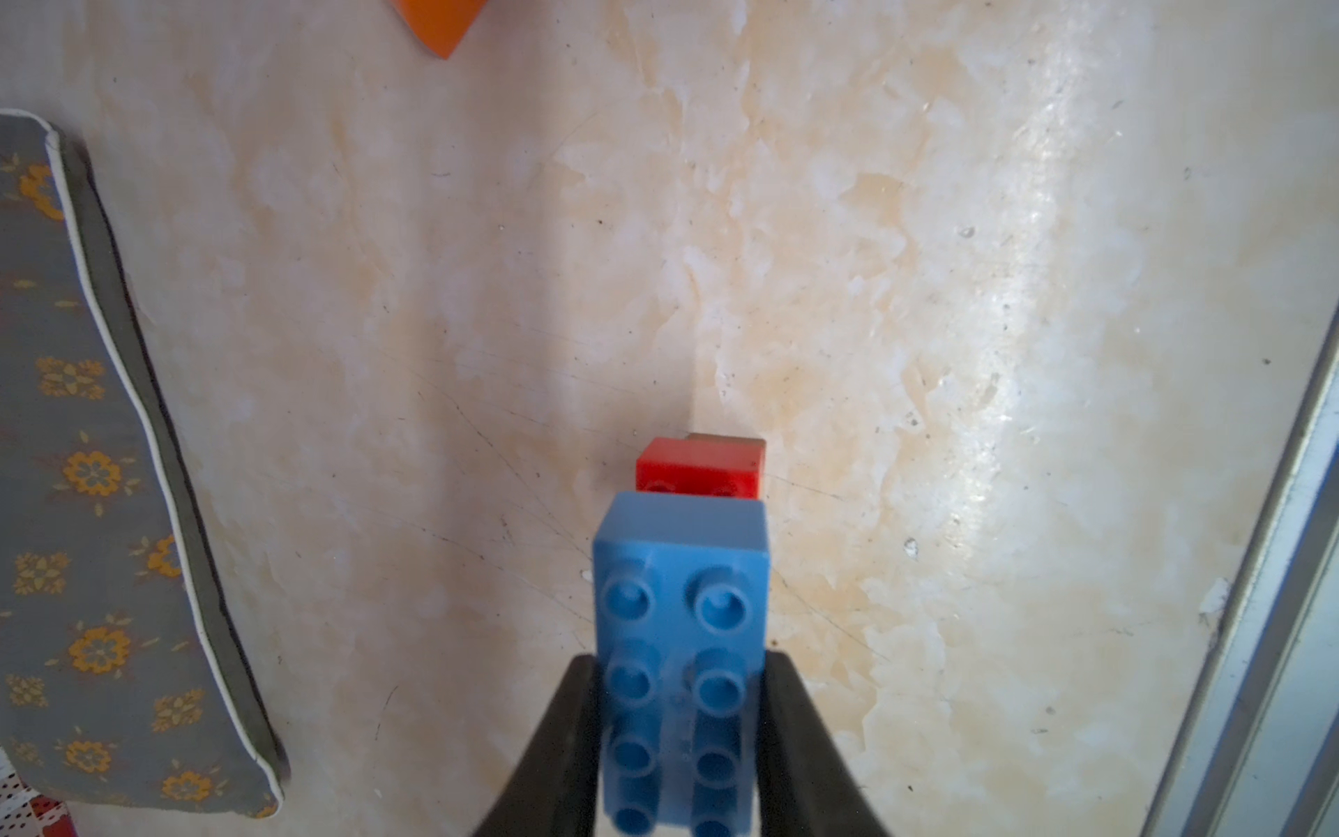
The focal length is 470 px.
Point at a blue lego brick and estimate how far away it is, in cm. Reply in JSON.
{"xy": [681, 550], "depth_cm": 7.9}
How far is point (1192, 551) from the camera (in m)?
0.168
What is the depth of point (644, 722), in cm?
8.5
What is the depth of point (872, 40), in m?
0.153
